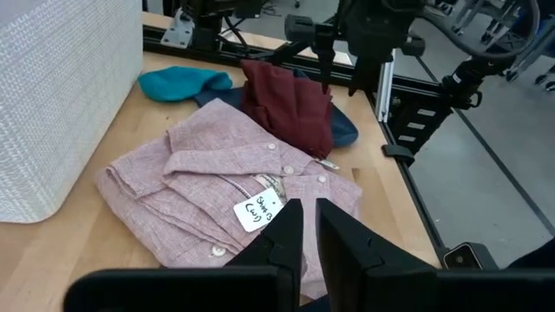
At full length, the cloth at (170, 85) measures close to 136 mm.
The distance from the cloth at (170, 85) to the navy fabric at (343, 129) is 304 mm.
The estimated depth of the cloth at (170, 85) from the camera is 465 mm.
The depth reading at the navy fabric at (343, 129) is 494 mm.
